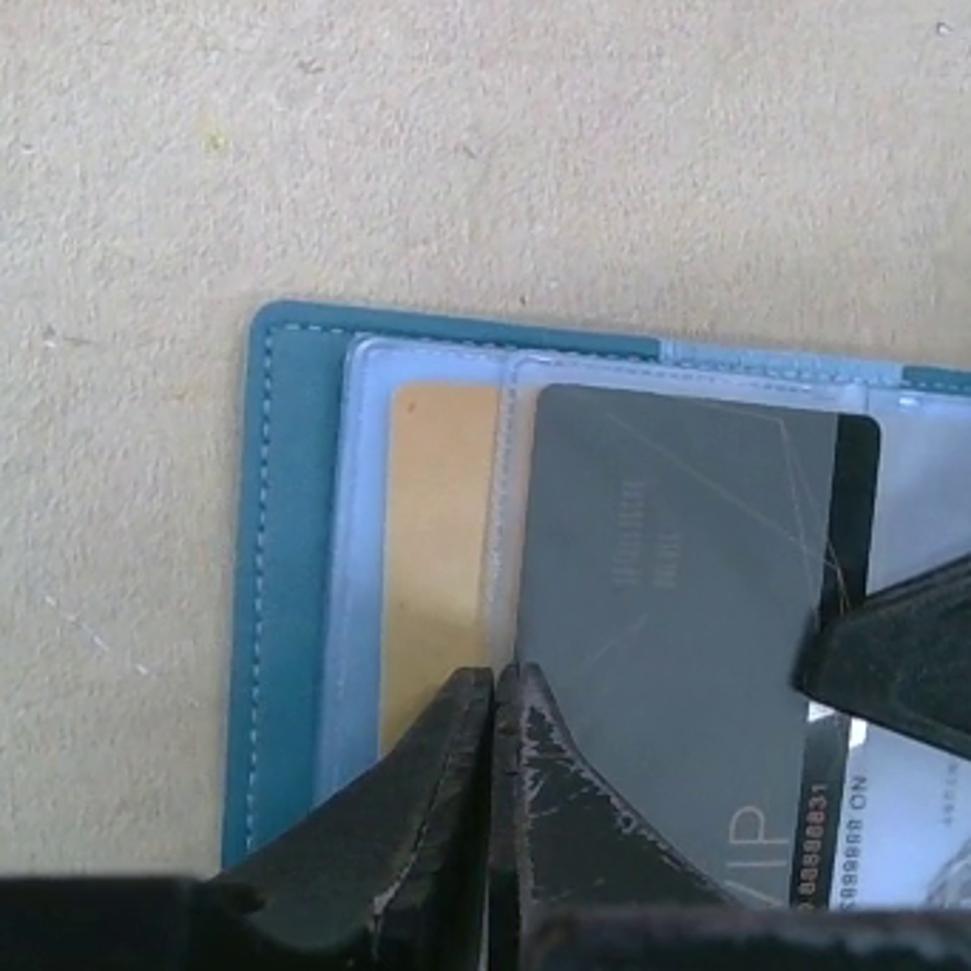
Which sideways direction is away from the grey card seen at [694, 529] for the gripper, left or right? Answer in JSON. -> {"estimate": "left"}
Checking alignment: is the tan card seen at [441, 421] over 2 in off the gripper's pointing line? Answer in JSON. -> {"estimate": false}
